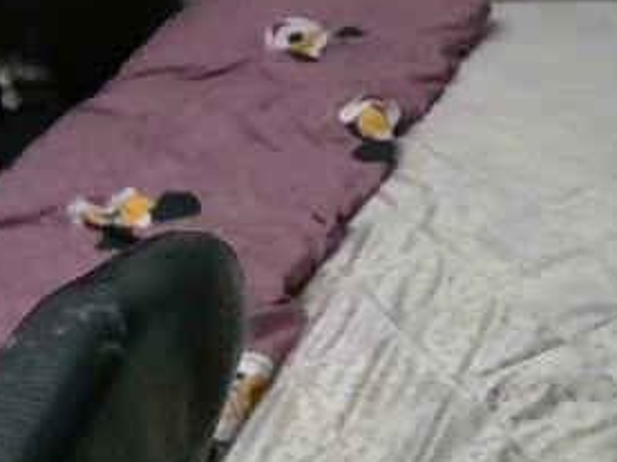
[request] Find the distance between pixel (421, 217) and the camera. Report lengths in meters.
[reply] 0.867 m
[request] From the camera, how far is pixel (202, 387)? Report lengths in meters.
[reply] 0.096 m
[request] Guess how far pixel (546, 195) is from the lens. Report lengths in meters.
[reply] 0.859 m
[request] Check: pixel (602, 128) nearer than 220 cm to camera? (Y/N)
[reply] Y
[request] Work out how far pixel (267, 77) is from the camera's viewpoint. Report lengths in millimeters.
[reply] 1169 mm
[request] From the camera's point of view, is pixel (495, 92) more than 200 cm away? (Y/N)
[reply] N
